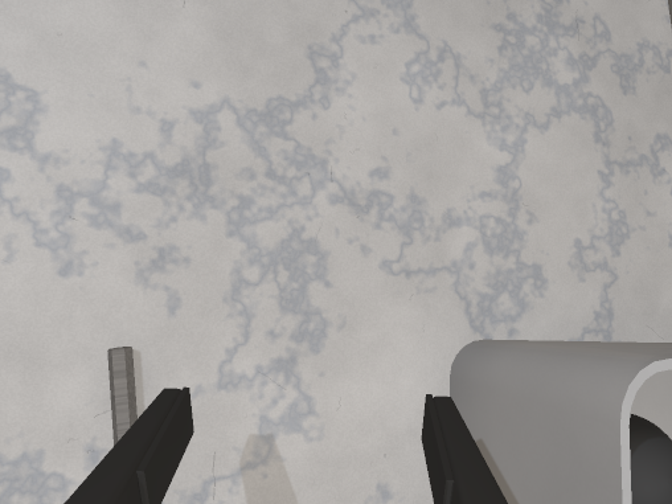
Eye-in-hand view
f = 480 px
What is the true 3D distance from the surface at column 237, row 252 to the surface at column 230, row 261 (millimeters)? Just about 4mm.
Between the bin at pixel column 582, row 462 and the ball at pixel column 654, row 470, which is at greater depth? The ball is further.
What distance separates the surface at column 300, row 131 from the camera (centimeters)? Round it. 19cm or so.
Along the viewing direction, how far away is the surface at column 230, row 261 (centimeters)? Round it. Roughly 18cm from the viewpoint.
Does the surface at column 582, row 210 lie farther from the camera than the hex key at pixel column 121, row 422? yes
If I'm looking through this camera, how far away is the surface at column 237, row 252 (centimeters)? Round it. Looks like 18cm.
